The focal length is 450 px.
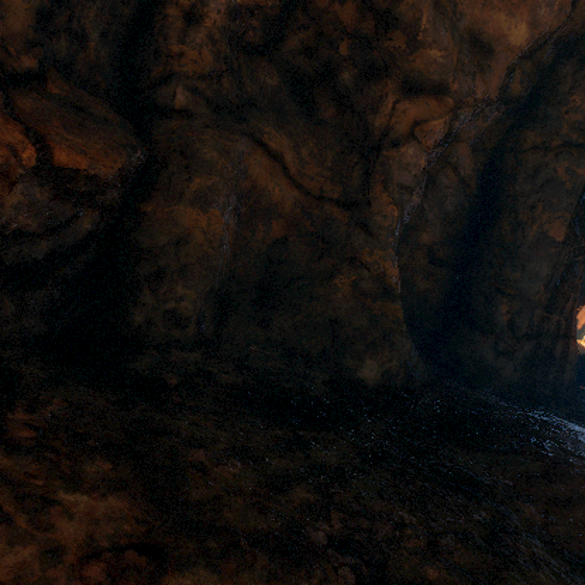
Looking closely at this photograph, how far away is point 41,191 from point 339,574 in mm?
2050

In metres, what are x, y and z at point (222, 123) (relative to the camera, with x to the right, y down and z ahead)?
(-0.55, -1.36, 3.52)

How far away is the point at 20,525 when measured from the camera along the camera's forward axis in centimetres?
123

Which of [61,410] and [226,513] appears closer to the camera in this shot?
[226,513]

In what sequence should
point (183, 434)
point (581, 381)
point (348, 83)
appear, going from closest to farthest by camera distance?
point (183, 434)
point (348, 83)
point (581, 381)

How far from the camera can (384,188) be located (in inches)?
158

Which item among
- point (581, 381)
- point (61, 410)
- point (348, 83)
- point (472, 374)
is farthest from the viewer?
point (581, 381)

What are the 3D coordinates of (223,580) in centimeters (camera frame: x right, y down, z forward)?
(-18, 78, 135)

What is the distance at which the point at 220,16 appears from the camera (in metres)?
3.53

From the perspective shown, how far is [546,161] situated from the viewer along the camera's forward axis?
511 centimetres

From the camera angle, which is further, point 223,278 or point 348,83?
point 348,83

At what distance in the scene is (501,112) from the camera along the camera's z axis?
5.17m

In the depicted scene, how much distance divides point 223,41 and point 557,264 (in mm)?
4392

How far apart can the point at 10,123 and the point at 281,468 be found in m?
1.97

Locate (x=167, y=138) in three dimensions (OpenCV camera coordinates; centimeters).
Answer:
(-90, -113, 326)

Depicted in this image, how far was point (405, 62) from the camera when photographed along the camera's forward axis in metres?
3.79

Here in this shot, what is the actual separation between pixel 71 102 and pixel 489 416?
3.75 meters

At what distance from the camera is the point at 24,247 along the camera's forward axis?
2.32 m

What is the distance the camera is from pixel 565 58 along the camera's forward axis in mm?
4941

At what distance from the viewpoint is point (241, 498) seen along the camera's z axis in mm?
1647

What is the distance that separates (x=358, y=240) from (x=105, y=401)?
8.27 ft

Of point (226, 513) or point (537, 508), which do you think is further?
point (537, 508)

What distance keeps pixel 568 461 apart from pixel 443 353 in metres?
2.63
